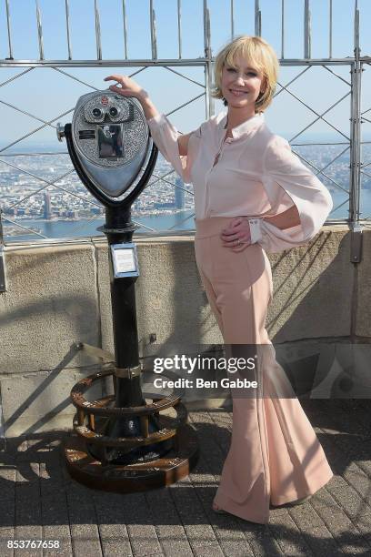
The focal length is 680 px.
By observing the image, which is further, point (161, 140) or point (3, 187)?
point (3, 187)

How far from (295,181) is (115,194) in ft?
2.66

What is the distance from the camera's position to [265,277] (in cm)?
289

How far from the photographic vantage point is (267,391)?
3021 mm

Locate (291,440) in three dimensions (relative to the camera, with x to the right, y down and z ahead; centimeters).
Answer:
(47, 72, 305)

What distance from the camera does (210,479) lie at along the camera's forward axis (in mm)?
3311

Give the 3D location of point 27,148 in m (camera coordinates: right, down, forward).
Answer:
(-0.88, -0.72, 3.82)

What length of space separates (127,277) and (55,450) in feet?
3.80

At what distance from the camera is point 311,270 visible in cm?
393

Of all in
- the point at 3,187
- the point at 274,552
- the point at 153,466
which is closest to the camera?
the point at 274,552

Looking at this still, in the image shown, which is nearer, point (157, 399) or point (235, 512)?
point (235, 512)

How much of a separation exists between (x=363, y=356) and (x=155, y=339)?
1.28 meters

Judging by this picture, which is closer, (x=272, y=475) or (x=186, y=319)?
(x=272, y=475)

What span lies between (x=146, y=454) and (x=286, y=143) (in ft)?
5.30

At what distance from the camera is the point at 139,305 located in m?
3.77

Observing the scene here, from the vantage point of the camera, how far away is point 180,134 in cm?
329

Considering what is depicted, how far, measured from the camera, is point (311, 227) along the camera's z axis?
2.74 metres

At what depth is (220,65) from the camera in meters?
2.83

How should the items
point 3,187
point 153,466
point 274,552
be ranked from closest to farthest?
point 274,552
point 153,466
point 3,187

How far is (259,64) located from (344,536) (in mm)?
1967

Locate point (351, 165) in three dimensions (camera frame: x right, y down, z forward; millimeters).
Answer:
(958, -653, 3943)

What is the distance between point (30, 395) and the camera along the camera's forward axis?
147 inches

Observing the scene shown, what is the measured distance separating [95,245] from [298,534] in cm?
178
